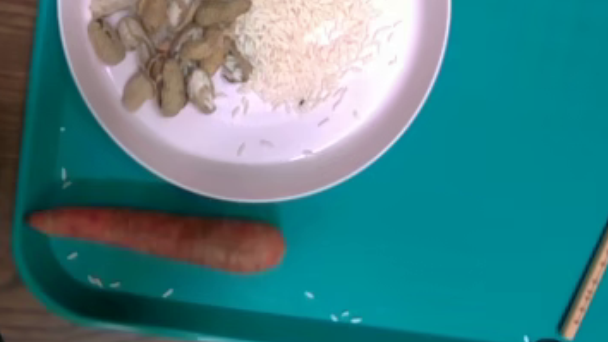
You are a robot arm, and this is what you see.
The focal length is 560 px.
estimated depth of the spot at (x=152, y=217): 27 centimetres
distance from camera to the spot at (x=81, y=42): 26 centimetres
sensor-to-spot at (x=2, y=76) distance: 27 centimetres
dist the spot at (x=152, y=217) to the spot at (x=536, y=93): 22 centimetres
estimated 3D distance, the spot at (x=35, y=313) to the spot at (x=557, y=143): 30 centimetres
measured distance the spot at (x=81, y=42) to the spot at (x=601, y=251): 31 centimetres
nearer to lens (the spot at (x=601, y=251) / the spot at (x=35, y=313)): The spot at (x=35, y=313)
the spot at (x=536, y=93) depth value: 31 centimetres
